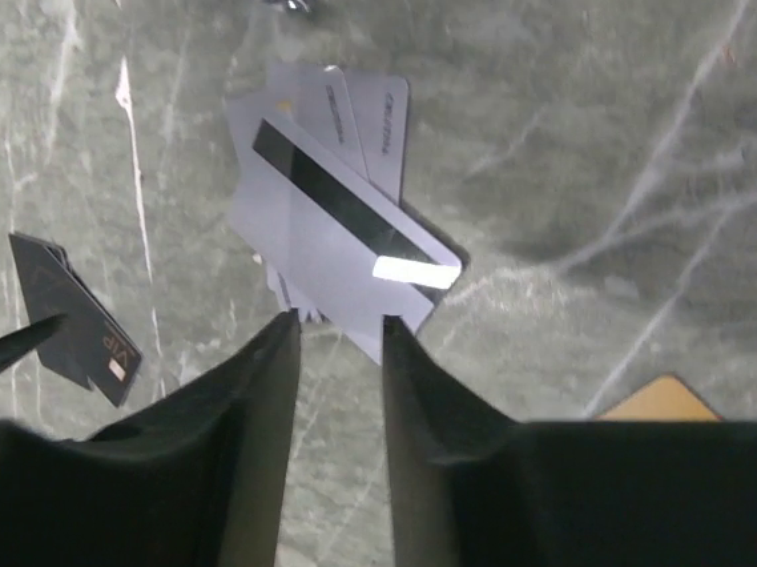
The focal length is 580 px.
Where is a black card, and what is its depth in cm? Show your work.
Position in the image: (89, 354)
Endpoints: (13, 256), (123, 400)
Apparent span = sqrt((123 - 13)**2 + (400 - 256)**2) = 181 px
Real span ~ 10.9 cm
Depth = focal length * real span / apparent span = 580 * 10.9 / 181 = 34.9 cm
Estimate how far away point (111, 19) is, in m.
0.231
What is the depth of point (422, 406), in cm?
8.5
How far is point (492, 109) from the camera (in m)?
0.158
